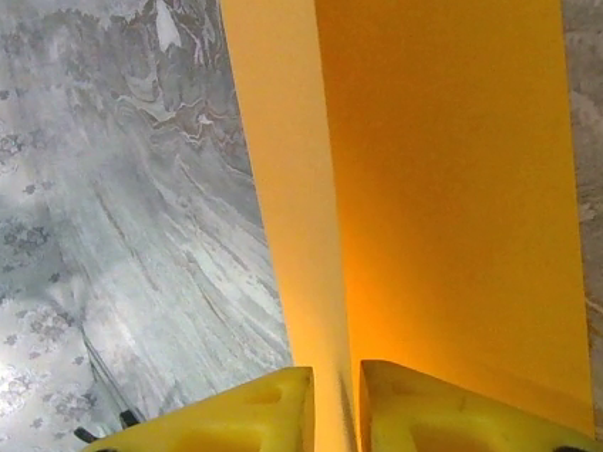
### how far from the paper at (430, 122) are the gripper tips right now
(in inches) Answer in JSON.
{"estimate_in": 1.9}

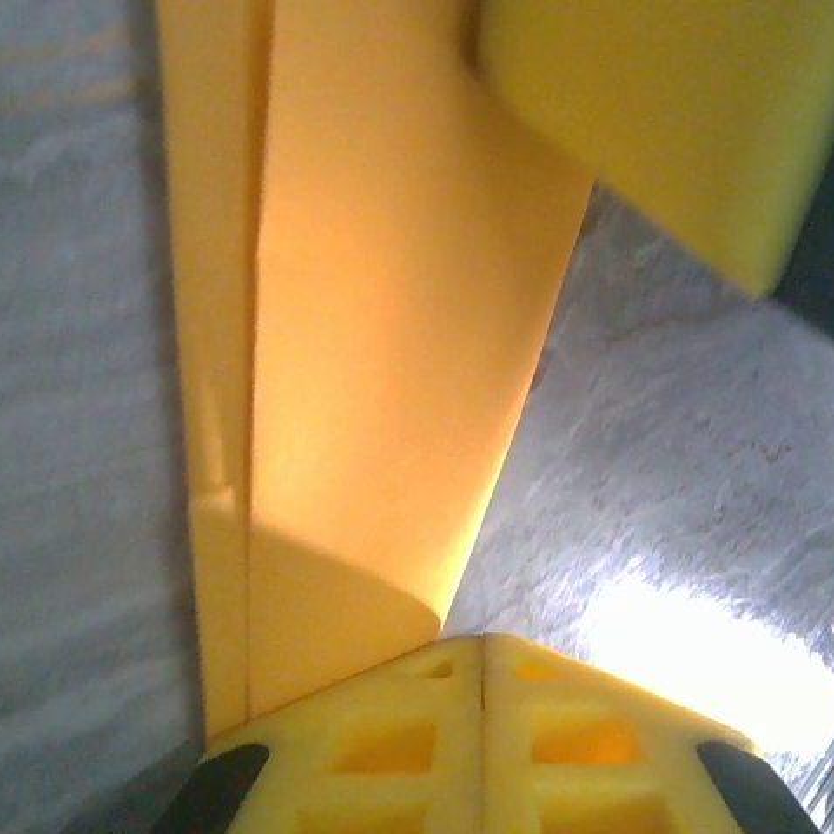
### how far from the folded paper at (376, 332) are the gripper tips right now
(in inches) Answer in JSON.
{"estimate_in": 2.0}

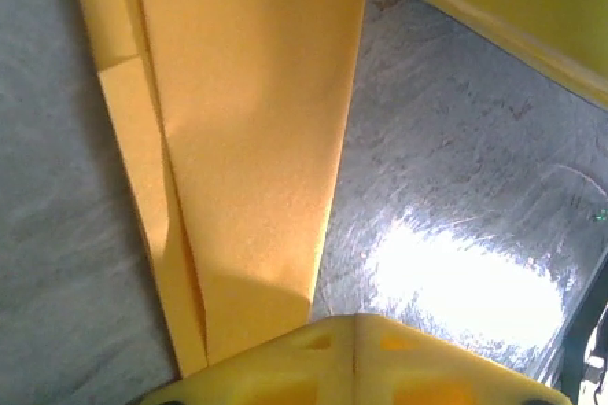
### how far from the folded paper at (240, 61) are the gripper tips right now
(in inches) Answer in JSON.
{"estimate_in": 2.2}

